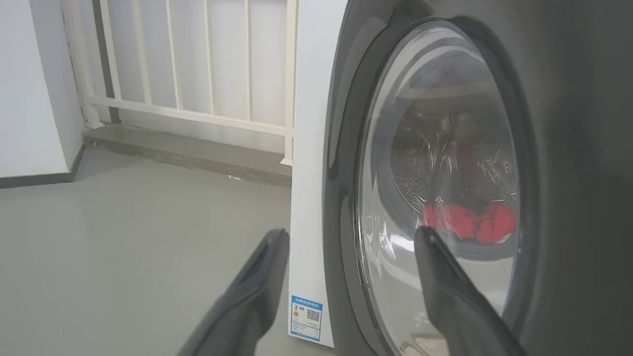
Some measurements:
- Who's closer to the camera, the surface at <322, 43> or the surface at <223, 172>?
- The surface at <322, 43>
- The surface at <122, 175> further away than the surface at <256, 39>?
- Yes
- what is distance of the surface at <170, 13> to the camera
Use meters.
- Roughly 1.41 m
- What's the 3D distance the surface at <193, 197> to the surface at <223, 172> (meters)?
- Roughly 0.18 m
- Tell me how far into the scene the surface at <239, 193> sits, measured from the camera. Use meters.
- Roughly 1.42 m
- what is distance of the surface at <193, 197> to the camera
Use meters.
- Roughly 1.36 m
